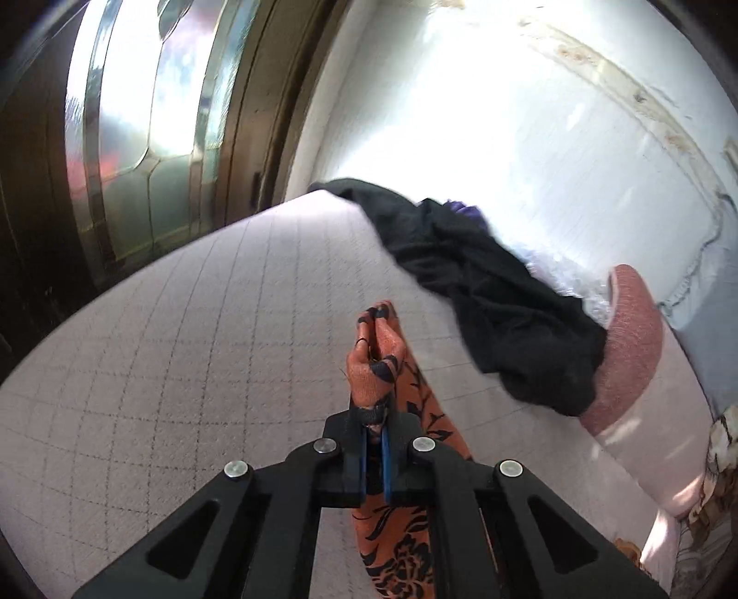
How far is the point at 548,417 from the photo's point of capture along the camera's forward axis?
0.973 feet

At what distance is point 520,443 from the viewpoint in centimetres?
25.7

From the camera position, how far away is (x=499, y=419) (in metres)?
0.27

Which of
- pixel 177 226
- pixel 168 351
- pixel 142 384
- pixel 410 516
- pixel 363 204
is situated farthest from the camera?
pixel 177 226

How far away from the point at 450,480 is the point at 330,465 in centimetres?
3.4

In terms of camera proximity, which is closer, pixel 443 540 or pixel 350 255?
pixel 443 540

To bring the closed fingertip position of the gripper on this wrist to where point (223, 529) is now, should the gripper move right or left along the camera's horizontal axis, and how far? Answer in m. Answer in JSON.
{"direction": "left", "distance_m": 0.031}

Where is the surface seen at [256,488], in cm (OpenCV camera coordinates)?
(-3.0, 4.6, 6.1)

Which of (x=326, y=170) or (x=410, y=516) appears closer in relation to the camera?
(x=410, y=516)

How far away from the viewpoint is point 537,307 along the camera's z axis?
0.30 metres

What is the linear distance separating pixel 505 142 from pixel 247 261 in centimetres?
58.3

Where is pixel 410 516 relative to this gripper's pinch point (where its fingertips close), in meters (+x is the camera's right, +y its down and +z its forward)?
(0.019, 0.055, -0.027)

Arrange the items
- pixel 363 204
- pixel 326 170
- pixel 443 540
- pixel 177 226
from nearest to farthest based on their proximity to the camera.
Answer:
pixel 443 540 → pixel 363 204 → pixel 177 226 → pixel 326 170

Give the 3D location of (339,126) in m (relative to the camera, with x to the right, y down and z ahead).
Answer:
(-0.082, -0.541, 0.670)

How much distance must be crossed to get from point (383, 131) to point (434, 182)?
19.6cm

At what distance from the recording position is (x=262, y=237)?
1.009 ft

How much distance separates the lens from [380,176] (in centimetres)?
69.3

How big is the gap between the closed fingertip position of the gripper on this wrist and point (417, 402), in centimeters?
2.6

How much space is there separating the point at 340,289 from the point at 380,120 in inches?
22.82

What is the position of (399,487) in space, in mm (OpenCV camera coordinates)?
(8, 44, 64)

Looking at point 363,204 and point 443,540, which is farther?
point 363,204

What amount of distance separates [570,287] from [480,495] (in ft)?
1.69

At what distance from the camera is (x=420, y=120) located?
1.844 feet

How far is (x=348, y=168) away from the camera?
2.380 feet

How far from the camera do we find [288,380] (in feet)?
0.71

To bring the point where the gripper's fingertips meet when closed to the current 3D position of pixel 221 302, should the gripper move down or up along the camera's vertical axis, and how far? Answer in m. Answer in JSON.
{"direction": "up", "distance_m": 0.048}

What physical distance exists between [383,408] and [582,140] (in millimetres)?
675
